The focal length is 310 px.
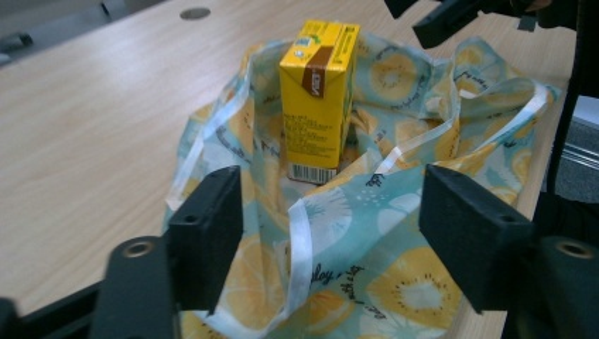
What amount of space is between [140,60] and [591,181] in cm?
128.9

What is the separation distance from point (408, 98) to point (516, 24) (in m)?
0.288

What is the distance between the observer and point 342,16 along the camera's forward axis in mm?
472

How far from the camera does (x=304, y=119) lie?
20.4 centimetres

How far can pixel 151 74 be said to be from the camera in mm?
379

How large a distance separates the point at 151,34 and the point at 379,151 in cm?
39.3

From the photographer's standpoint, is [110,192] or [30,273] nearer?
[30,273]

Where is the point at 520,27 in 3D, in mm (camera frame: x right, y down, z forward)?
(307, -198, 423)

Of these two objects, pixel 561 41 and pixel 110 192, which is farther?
pixel 561 41

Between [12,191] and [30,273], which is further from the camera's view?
[12,191]

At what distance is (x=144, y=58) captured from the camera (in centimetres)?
40.6

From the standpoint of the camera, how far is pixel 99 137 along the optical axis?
305 millimetres

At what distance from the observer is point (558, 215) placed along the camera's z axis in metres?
0.310

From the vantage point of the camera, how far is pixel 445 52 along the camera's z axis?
1.266ft

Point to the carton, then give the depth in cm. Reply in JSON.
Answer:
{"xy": [318, 99], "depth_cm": 19.1}

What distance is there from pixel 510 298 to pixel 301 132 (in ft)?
0.528

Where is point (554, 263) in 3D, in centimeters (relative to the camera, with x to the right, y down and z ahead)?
(4.7, 1.7, 5.7)

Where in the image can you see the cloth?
(353,247)

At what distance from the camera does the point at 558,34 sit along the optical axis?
1.326 ft
